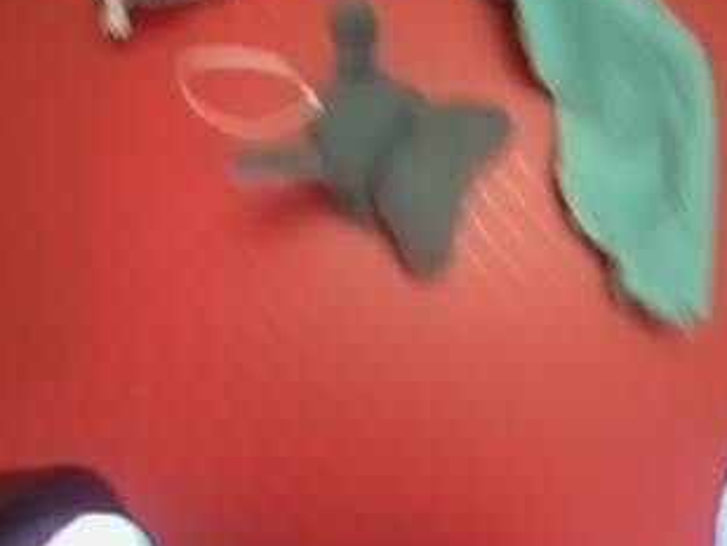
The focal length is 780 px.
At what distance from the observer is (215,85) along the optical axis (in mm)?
257

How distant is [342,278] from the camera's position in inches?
9.79

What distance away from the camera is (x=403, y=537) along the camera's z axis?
24.1cm

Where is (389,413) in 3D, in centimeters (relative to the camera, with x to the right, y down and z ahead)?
(0.8, 4.4, 24.4)

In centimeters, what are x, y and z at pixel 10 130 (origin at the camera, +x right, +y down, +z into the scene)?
(-11.4, -4.6, 25.7)

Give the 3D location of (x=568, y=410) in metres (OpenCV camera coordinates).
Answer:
(0.064, 0.044, 0.242)

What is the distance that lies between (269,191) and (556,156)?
9.4cm

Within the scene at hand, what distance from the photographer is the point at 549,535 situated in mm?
239

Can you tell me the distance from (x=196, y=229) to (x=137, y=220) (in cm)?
1.9

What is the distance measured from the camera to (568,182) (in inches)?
9.52

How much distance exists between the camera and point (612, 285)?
0.244 metres

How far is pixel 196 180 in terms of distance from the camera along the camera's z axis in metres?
0.254

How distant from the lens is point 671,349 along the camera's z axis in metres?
0.243

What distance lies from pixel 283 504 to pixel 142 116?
0.131m

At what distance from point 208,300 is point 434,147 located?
86mm

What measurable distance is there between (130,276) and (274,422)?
2.53 inches

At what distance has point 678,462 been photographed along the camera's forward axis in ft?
0.785
